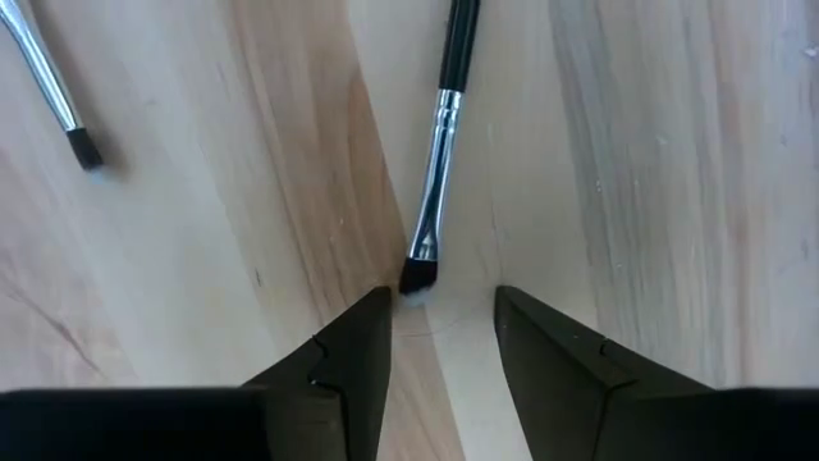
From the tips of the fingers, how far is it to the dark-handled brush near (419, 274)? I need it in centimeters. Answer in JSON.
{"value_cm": 1.3}
